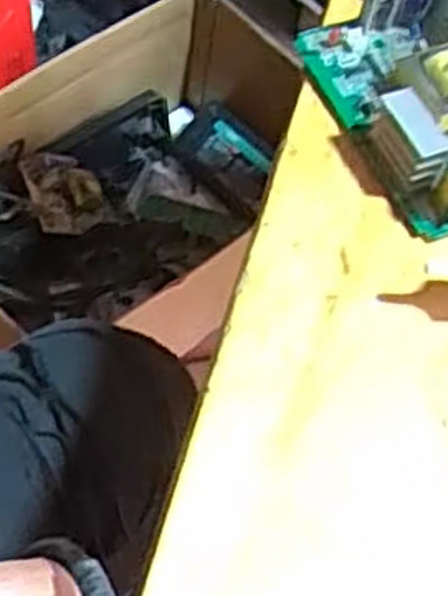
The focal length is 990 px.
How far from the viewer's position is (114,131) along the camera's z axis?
1.023 meters

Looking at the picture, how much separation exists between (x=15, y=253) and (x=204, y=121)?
266mm

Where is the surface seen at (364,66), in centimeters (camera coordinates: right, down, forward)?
(6.4, -10.6, 45.6)

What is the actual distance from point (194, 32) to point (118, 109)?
113 millimetres

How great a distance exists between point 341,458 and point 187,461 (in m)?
0.055

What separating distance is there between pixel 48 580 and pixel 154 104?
807 millimetres

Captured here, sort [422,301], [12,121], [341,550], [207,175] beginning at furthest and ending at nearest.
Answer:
[207,175] > [12,121] > [422,301] > [341,550]

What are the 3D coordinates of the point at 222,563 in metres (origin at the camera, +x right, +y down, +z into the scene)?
(-0.001, 0.089, 0.338)

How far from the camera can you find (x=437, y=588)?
1.124 ft

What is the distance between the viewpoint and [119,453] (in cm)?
47.4

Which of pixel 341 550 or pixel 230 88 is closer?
pixel 341 550

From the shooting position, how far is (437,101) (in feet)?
1.386

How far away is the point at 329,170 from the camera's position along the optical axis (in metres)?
0.430

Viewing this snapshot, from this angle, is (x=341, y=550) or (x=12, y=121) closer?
(x=341, y=550)

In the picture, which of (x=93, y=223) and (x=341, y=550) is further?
(x=93, y=223)

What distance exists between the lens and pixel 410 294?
0.398 meters

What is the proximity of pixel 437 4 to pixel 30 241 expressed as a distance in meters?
0.554

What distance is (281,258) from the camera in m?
0.404

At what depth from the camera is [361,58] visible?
0.457 meters

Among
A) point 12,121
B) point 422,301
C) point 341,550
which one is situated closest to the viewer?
point 341,550

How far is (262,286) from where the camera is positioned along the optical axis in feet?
1.299

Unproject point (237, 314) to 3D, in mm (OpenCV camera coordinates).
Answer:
(5, 6, 388)

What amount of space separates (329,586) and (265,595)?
0.87 inches
